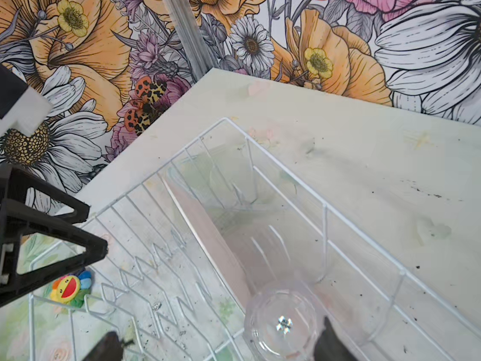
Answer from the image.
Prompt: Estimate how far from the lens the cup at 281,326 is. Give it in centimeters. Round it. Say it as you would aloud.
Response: Twenty-three centimetres.

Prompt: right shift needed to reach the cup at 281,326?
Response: Yes.

